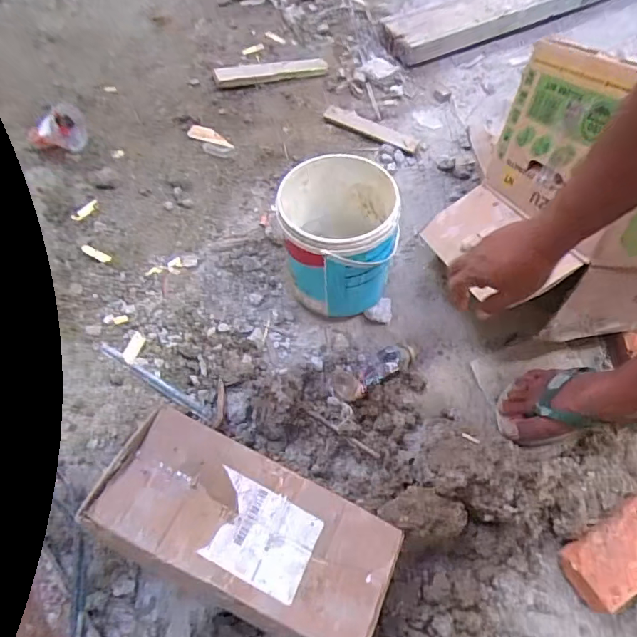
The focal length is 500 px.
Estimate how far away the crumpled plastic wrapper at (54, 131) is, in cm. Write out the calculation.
Opposite edges: (28, 135), (87, 135)
Real size ≈ 11.7 cm
Size in pixels = 87 - 28 = 59 px
Depth = focal length * real size / size in pixels = 500 * 11.7 / 59 = 99.2 cm
